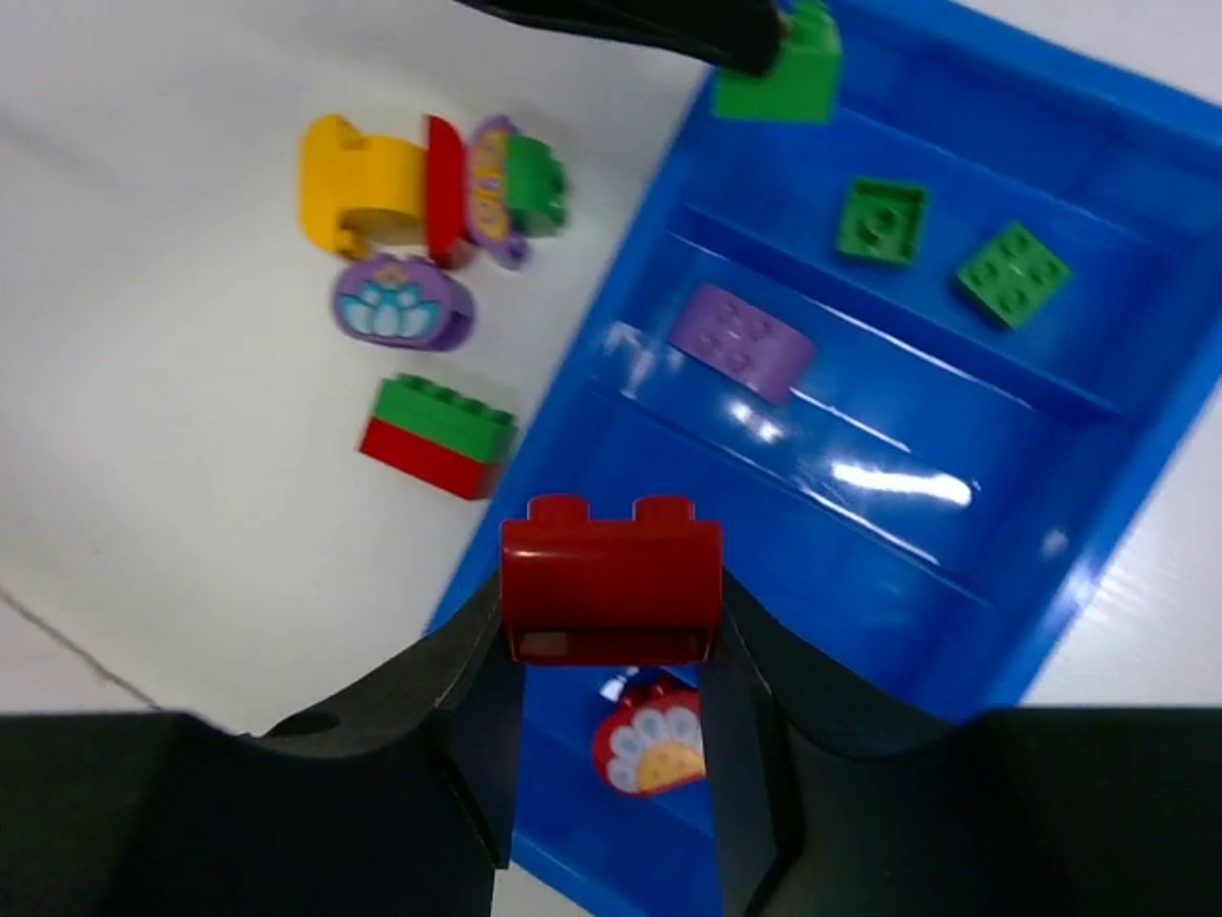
Tell me which is wider in reality: the red lego seen at (625, 591) or the small purple lego seen at (718, 329).
[a] the small purple lego
[b] the red lego
Answer: [a]
Would a robot that picked up the red lego seen at (625, 591) and carried it to the small purple lego seen at (718, 329) need to move it farther from the camera or closer to the camera?
[a] closer
[b] farther
Answer: [b]
To get the small purple lego seen at (718, 329) onto the red lego seen at (625, 591), is the required image direction down or up?
[a] down
[b] up
Answer: [a]
